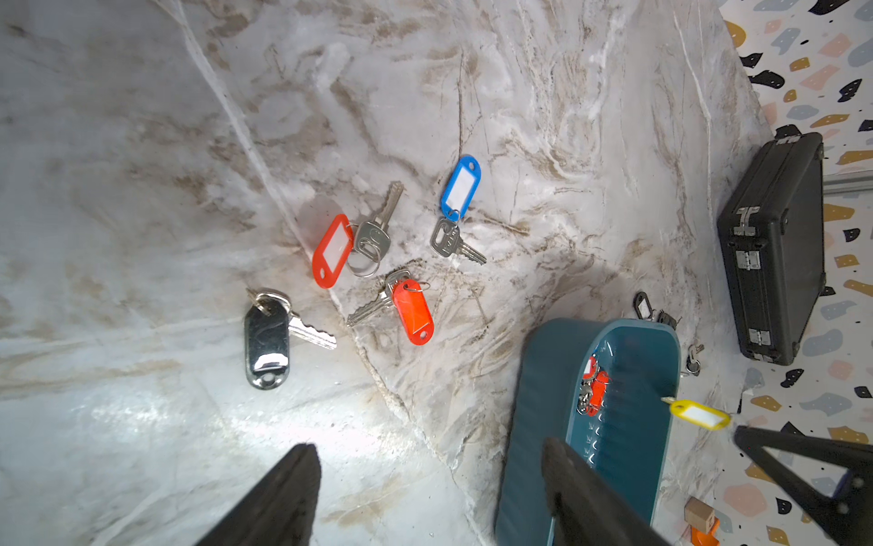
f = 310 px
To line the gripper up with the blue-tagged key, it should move 2.7 centimetres to the right and 5.3 centimetres up.
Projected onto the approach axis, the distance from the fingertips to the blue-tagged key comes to 17.2 centimetres.
